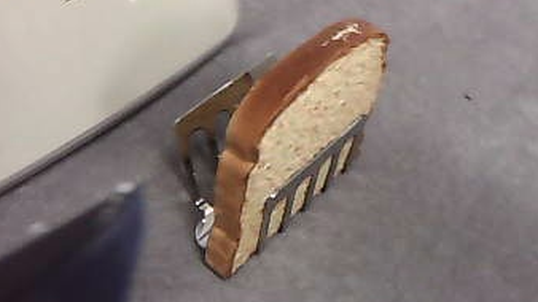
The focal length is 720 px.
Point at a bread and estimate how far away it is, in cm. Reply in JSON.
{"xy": [306, 100], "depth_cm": 32.3}
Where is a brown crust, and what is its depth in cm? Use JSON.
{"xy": [303, 64], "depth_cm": 31.5}
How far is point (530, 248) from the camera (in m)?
0.42
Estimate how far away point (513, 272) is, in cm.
41.2
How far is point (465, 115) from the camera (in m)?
0.50
